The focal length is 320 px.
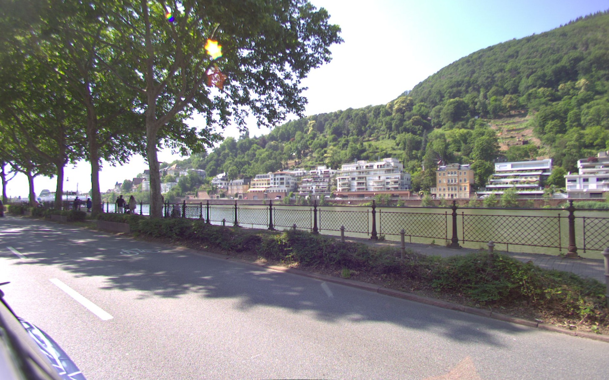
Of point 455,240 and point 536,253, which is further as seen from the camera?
point 455,240

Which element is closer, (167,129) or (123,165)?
(167,129)

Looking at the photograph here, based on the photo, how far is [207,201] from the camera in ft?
56.1

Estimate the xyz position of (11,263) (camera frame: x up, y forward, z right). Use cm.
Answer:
(-165, 712, -648)

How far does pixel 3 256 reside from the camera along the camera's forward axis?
8047 millimetres

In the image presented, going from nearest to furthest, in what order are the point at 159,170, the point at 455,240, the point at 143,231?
the point at 455,240 → the point at 143,231 → the point at 159,170

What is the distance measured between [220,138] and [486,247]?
882 inches

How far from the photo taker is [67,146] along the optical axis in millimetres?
37107

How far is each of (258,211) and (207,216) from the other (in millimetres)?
4247

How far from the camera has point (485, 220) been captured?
27.4 ft

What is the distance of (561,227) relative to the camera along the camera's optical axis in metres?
7.25

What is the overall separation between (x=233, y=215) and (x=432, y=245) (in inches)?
378

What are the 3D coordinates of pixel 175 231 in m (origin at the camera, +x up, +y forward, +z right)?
(-1.42, 10.73, -4.22)

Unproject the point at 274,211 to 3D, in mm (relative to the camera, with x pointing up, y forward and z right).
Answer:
(-936, 13564, -1074)

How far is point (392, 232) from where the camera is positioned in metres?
9.97

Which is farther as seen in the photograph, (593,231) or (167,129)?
(167,129)

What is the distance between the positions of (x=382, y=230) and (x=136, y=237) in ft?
31.0

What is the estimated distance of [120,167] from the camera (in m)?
36.1

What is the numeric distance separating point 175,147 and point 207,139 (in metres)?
5.69

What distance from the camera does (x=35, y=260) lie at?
7536 mm

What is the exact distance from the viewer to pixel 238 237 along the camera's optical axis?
8753mm

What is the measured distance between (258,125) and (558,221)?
16.7 meters

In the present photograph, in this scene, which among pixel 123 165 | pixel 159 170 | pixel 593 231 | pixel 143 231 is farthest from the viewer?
pixel 123 165
